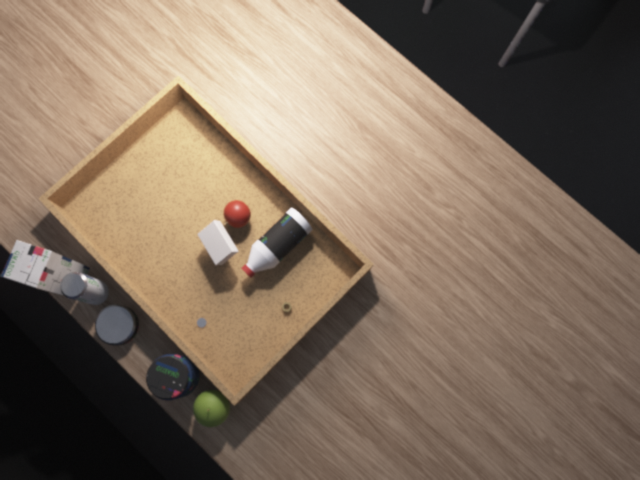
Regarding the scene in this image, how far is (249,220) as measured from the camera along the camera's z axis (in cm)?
129.9

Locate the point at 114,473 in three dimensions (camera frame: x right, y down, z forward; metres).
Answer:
(-0.608, 0.691, 1.757)

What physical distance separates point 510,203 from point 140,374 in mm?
895

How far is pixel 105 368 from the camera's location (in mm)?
2127

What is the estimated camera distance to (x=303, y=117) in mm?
1380

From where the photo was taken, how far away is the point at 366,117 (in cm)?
138.2

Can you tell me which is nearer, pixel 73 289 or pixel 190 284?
pixel 73 289

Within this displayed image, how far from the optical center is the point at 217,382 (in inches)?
46.63

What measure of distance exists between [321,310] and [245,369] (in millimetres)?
212

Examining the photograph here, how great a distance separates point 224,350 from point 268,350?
0.308 feet

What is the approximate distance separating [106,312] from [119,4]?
744 mm

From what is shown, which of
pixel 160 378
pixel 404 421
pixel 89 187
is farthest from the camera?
pixel 89 187

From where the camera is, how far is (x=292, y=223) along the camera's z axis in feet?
4.12

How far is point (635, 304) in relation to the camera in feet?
4.27

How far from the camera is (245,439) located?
1.24 metres

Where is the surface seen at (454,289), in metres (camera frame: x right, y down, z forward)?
(0.295, 0.109, 1.303)

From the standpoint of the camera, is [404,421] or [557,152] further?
[557,152]
